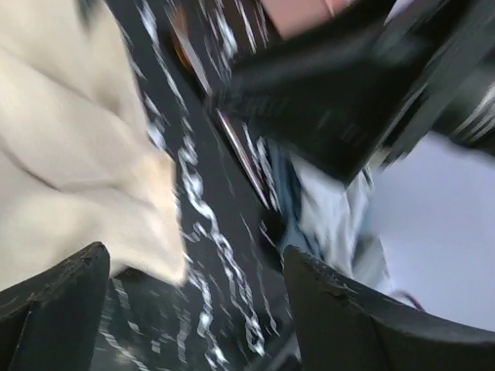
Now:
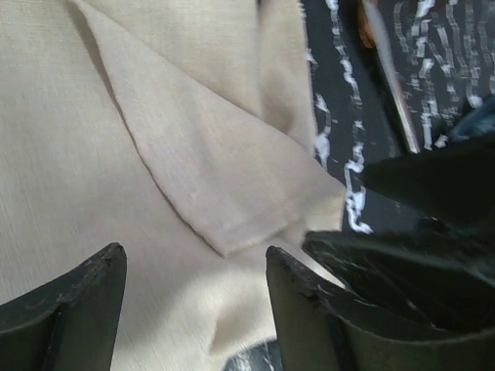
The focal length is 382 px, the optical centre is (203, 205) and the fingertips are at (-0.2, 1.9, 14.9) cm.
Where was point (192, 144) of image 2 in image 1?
[31, 114]
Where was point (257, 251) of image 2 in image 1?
[93, 191]
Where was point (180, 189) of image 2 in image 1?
[17, 144]
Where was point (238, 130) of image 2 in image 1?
[73, 109]
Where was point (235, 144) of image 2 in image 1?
[71, 118]
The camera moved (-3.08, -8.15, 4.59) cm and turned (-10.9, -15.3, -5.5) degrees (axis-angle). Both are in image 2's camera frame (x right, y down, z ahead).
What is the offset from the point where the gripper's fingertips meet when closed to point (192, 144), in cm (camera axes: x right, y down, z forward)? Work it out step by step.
Same point in image 1: (31, 114)
Lens distortion: small
Without the rotation = (31, 114) rotated by (10.9, 15.3, 5.5) degrees = (148, 31)
Disparity in y = 31 − 144 = -113 px
Pixels from centre = 31 − 205 = -174 px
Depth = (focal length × move down − pixels from centre × move ahead) ÷ disparity = (382 × (-8.15) − (-174) × 4.59) ÷ (-113) = (-3113.3 − (-798.66)) ÷ (-113) = -2314.64 ÷ (-113) = 20.5 cm
Right of the camera = (x − centre x) × depth ÷ focal length = (192 − 203) × 20.5 ÷ 382 = -0.6 cm
Down from the camera = (y − centre y) × depth ÷ focal length = (144 − 205) × 20.5 ÷ 382 = -3.3 cm
From the fingertips = (right, down, depth) − fingertips = (-0.6, -3.3, 20.5) − (-0.2, 1.9, 14.9) = (-0.4, -5.2, 5.6) cm
Between the fingers? no
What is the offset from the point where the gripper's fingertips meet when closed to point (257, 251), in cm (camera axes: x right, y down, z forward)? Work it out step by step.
Same point in image 1: (93, 191)
Lens distortion: small
Without the rotation = (93, 191) rotated by (10.9, 15.3, 5.5) degrees = (202, 113)
Disparity in y = 113 − 251 = -138 px
Pixels from centre = 113 − 205 = -92 px
Depth = (focal length × move down − pixels from centre × move ahead) ÷ disparity = (382 × (-8.15) − (-92) × 4.59) ÷ (-138) = (-3113.3 − (-422.28)) ÷ (-138) = -2691.02 ÷ (-138) = 19.5 cm
Right of the camera = (x − centre x) × depth ÷ focal length = (257 − 203) × 19.5 ÷ 382 = 2.8 cm
Down from the camera = (y − centre y) × depth ÷ focal length = (251 − 205) × 19.5 ÷ 382 = 2.3 cm
From the fingertips = (right, down, depth) − fingertips = (2.8, 2.3, 19.5) − (-0.2, 1.9, 14.9) = (3.0, 0.4, 4.6) cm
Between the fingers? no
